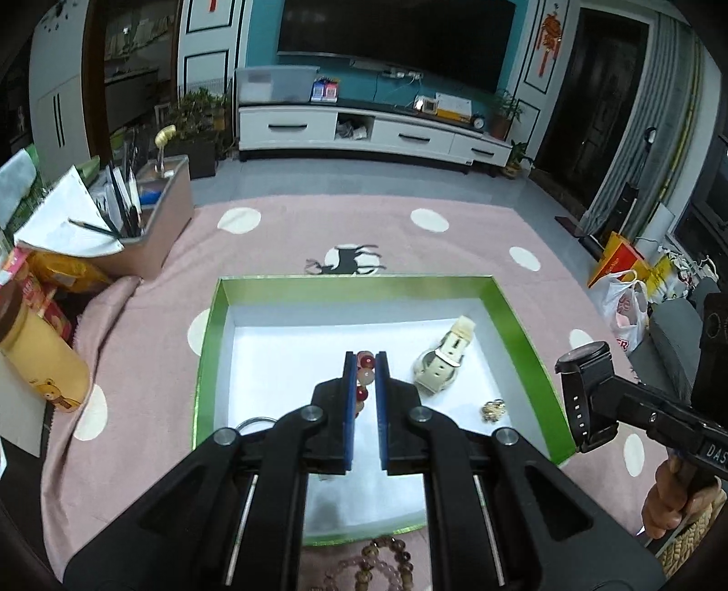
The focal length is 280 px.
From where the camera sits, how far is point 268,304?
0.821 feet

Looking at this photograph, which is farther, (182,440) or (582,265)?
(582,265)

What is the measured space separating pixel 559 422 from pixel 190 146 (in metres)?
1.76

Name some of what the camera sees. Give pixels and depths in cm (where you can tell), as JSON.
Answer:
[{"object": "beige desk organizer", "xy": [155, 237], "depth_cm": 27.9}, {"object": "thin silver ring", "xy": [255, 423]}, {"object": "yellow bottle", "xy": [41, 364]}, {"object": "red-and-amber bead bracelet", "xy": [365, 371]}, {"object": "cream-strapped watch", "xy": [444, 364], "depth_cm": 22.0}, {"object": "small gold ornament", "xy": [494, 409], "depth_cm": 23.3}]

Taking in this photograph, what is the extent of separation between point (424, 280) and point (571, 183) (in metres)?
2.92

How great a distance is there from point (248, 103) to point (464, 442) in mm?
1794

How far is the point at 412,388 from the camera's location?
91 millimetres

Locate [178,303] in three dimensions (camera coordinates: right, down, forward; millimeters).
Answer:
(-217, 17, 274)

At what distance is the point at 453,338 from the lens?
0.769 feet

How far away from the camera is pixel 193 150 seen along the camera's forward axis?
1209mm

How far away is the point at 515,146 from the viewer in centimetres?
203.6

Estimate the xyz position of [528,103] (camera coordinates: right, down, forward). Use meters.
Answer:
(1.480, -1.674, 1.786)

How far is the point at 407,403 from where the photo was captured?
0.08 meters

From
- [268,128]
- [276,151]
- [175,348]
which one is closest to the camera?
[175,348]

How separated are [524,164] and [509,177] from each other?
332mm

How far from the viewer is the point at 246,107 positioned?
1274 mm

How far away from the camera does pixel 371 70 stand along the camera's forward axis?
4.957 feet

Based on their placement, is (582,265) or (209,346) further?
(582,265)
